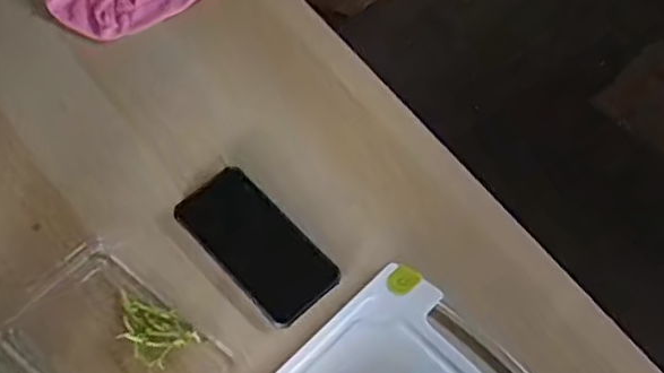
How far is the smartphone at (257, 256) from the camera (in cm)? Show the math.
Edge pixels: (202, 184), (314, 304)
Physical size across the view ≈ 15.7 cm
Size in the image = √((314 − 202)² + (304 − 184)²) = 164 px
Focal length ≈ 720 px
Distance = focal length × physical size / size in the image = 720 × 15.7 / 164 = 68.9 cm
